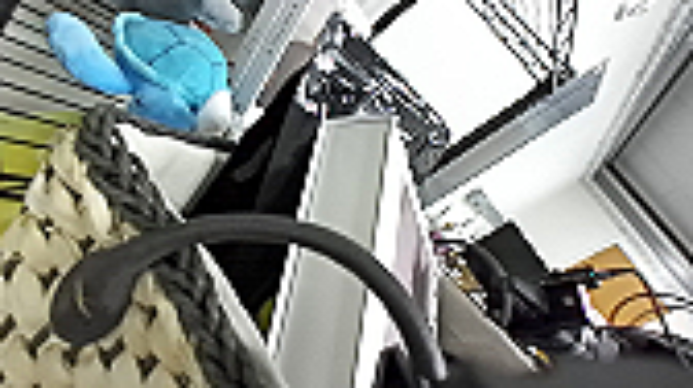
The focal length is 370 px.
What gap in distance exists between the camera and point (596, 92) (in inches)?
65.52

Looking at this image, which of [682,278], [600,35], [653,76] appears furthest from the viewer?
[682,278]

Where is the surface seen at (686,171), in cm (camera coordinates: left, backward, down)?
(-232.5, -246.9, -22.2)

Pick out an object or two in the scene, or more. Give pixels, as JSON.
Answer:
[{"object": "dark loop handle", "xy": [237, 229]}, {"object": "basket", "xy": [72, 257]}, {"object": "blue plush toy", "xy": [167, 68]}, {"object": "white-framed box", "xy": [348, 233]}]

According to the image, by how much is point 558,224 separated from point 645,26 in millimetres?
2330

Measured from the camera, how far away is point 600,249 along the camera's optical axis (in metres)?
3.193

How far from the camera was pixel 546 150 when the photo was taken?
2167 mm

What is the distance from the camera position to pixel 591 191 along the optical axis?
3348 mm

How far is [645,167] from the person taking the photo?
2910mm

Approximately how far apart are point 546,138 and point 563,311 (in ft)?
6.020

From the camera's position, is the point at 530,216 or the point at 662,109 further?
the point at 530,216

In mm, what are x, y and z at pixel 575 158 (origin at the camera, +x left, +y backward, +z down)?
(-1669, -2625, -324)

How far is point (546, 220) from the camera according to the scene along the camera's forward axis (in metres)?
3.352

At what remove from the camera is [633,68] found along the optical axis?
5.293 feet

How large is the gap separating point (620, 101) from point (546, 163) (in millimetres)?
554

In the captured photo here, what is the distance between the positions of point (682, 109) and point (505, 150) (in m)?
1.251

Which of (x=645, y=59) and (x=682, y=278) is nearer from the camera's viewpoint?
(x=645, y=59)

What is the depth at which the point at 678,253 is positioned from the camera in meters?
2.949
